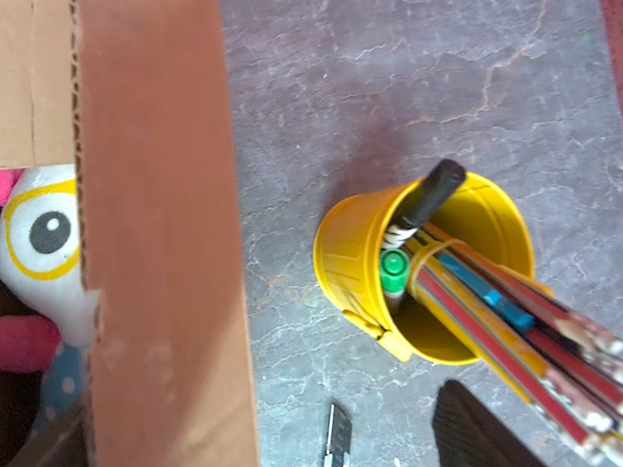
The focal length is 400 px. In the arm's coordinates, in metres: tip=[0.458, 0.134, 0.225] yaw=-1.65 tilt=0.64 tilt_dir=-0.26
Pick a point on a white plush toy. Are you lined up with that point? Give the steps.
White plush toy: pixel (43, 242)
Spot straight below the gripper: (228, 301)
Error right in the picture ≈ -0.100 m
Error up in the picture ≈ 0.039 m
Picture right, in the arm's axes = (cos(yaw), sin(yaw)) = (cos(-1.65), sin(-1.65)) = (-0.079, -0.997)
Picture up, in the arm's axes = (-sin(yaw), cos(yaw)) = (0.997, -0.079)
Move = error right × picture right + error up × picture up = -0.100 × (-0.079, -0.997) + 0.039 × (0.997, -0.079) = (0.047, 0.097) m
New position = tip + move = (0.458, 0.134) + (0.047, 0.097) = (0.505, 0.231) m
Distance to move = √(0.047² + 0.097²) = 0.108 m
Lined up (within 0.02 m)? 0.108 ≥ 0.02, so no
